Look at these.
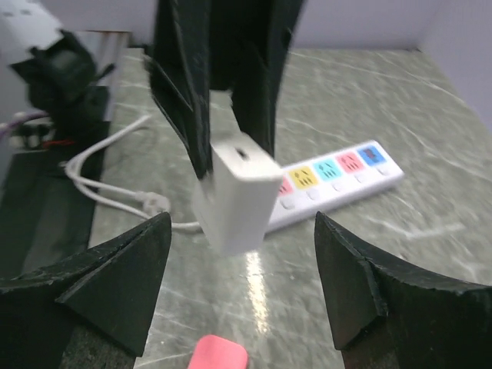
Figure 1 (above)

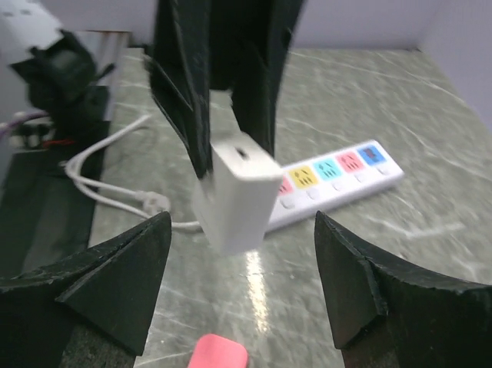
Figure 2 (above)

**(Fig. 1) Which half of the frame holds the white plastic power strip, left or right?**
right

